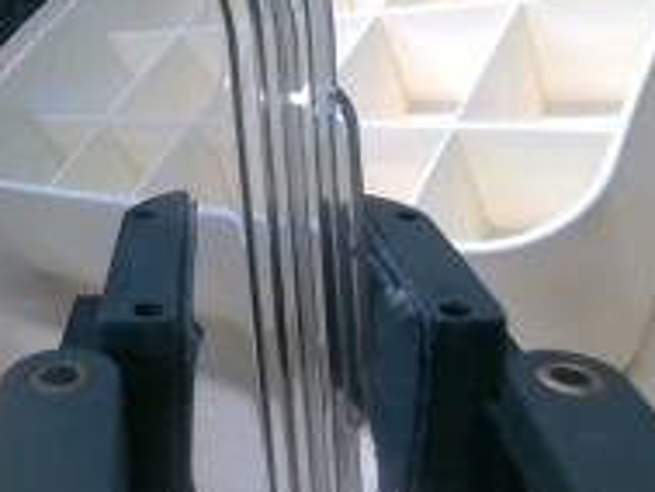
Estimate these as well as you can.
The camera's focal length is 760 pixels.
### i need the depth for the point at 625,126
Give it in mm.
176 mm

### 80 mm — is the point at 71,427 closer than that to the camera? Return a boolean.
true

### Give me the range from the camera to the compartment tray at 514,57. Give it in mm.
270 mm

